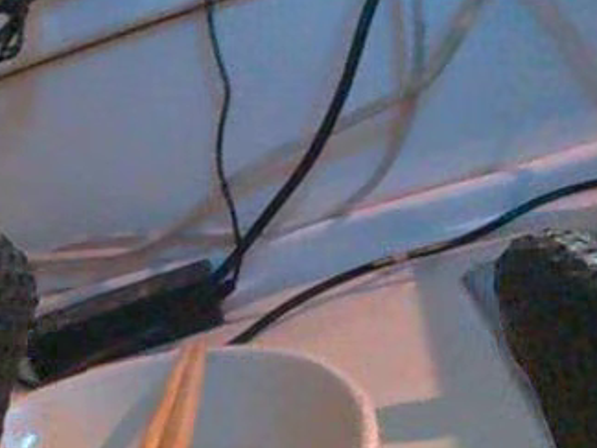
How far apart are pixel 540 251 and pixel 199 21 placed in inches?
15.95

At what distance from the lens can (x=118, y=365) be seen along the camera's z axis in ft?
0.837

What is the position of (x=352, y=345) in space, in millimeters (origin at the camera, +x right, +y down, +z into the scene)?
(27, 64, 400)

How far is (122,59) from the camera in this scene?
18.79 inches

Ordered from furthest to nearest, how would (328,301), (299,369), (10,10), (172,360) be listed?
(328,301)
(10,10)
(172,360)
(299,369)

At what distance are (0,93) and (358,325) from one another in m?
0.287

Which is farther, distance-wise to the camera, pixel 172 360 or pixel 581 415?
pixel 172 360

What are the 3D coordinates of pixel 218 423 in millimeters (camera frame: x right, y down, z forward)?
(-25, 62, 231)

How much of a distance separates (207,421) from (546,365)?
0.158 metres

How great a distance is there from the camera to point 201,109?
0.482m

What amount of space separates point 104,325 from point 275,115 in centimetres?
17.5

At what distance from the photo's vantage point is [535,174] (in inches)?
19.33

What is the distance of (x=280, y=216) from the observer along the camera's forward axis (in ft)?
1.664

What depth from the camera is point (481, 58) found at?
47.0 centimetres

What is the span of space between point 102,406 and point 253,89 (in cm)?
27.4

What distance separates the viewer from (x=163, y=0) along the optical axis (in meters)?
0.464

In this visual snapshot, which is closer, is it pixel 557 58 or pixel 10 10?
pixel 10 10

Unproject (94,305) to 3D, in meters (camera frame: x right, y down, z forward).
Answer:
(-0.139, 0.055, 0.495)

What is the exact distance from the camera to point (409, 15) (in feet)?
1.499

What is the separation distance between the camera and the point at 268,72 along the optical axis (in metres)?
0.472

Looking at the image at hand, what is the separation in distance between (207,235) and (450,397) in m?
0.230

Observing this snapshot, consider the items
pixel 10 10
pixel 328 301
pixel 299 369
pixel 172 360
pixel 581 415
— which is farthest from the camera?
pixel 328 301
